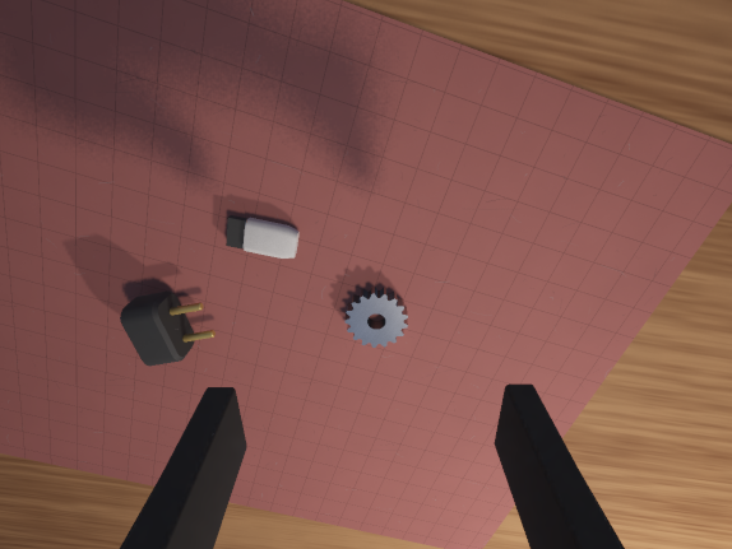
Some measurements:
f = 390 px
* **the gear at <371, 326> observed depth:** 23 centimeters
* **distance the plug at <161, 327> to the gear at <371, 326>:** 12 centimeters
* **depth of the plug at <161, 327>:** 22 centimeters
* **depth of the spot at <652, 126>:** 19 centimeters
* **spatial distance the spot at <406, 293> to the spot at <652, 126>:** 15 centimeters
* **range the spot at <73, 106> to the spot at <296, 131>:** 11 centimeters
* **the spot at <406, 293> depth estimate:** 23 centimeters
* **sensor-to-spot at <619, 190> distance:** 20 centimeters
